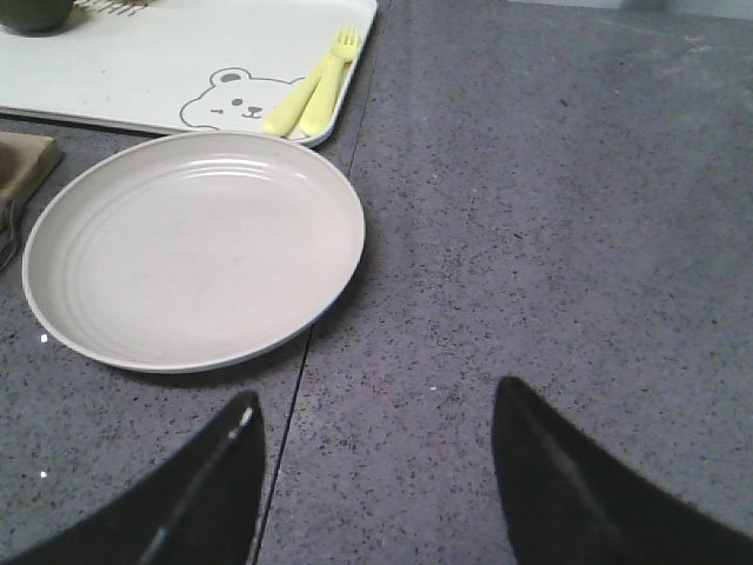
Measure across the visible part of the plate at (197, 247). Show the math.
Real size ≈ 19.4 cm
Opposite edges: (25, 252), (360, 252)
Size in pixels = 360 - 25 = 335 px
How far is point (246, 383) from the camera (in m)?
0.312
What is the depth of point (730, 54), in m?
0.553
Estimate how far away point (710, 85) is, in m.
0.515
